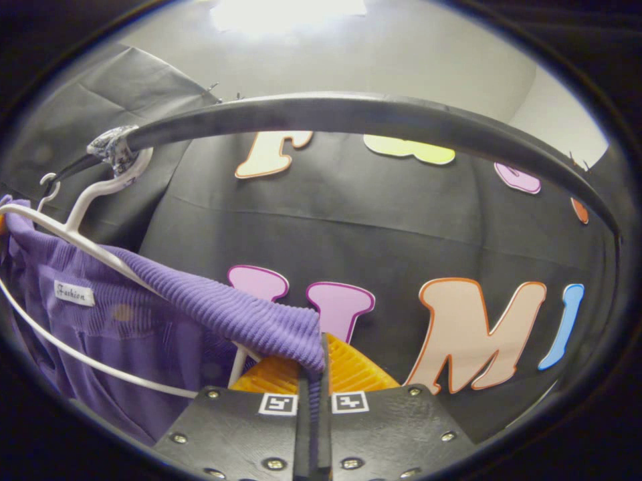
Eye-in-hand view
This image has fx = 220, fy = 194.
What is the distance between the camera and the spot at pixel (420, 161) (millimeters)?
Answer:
The camera is 433 mm from the spot at pixel (420, 161).
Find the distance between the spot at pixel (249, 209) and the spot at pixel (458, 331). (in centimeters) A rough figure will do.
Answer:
About 52 cm, straight-line.
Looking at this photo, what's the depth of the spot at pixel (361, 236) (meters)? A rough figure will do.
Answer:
Estimated at 0.40 m.
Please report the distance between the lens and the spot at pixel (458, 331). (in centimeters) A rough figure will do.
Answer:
The depth is 29 cm.
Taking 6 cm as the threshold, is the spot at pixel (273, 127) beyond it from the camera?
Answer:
yep
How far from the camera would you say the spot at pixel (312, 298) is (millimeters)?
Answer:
The spot at pixel (312, 298) sits about 379 mm away.
